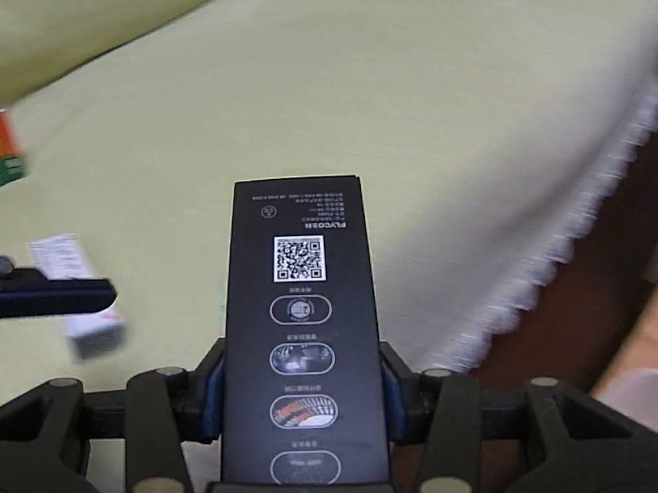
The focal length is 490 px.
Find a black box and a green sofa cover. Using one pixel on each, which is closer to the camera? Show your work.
Black box: at (307, 337), depth ≈ 10.9 cm
Green sofa cover: at (313, 75), depth ≈ 47.3 cm
Depths: 10.9 < 47.3
Closer: black box
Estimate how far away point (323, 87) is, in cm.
45.3
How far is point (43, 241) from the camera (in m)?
0.359
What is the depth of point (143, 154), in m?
0.442
